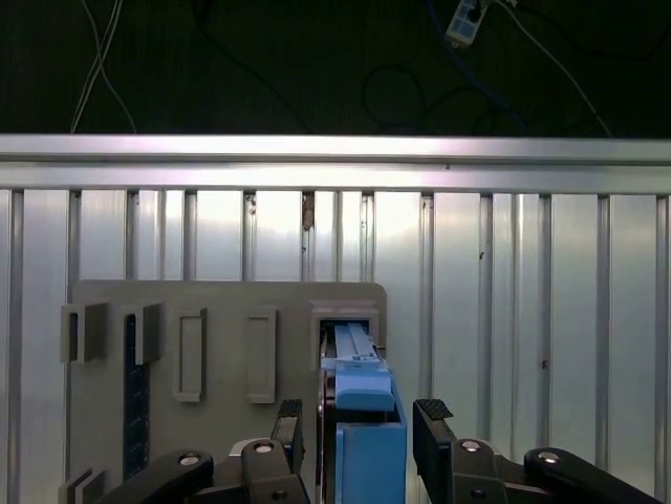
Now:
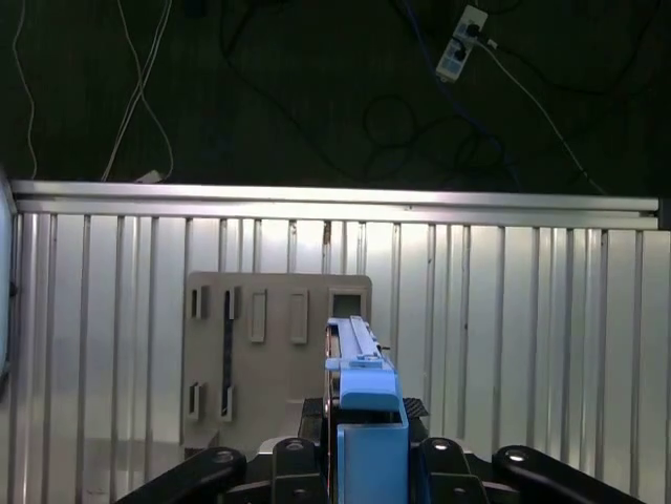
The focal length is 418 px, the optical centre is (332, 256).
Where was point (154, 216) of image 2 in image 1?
[16, 189]
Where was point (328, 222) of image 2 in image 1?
[310, 192]
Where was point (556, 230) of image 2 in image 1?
out of view
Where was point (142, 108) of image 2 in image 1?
[102, 85]
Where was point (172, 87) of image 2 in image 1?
[136, 61]
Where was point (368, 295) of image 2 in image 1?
[381, 318]
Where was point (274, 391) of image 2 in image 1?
hidden
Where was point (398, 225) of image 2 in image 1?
[430, 196]
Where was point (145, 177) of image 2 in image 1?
hidden
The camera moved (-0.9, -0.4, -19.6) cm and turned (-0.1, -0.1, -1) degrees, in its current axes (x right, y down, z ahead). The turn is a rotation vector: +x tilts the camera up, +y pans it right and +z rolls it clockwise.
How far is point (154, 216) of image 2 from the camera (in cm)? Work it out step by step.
Match in image 1: (16, 189)
Lens distortion: small
Without the rotation = (16, 189) rotated by (0.1, 0.1, 1) degrees = (18, 183)
Disparity in x = 18 - 154 = -136 px
Pixels from centre = 18 - 332 = -314 px
Depth = (focal length * move right - pixels from centre * move ahead) / disparity = (418 * (-0.9) - (-314) * (-19.6)) / (-136) = (-376.2 - 6154.4) / (-136) = -6530.6 / (-136) = 48.0 cm
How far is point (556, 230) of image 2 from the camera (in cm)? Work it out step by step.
Match in image 1: out of view, so can't triangulate
Depth by eye ~ 47.2 cm
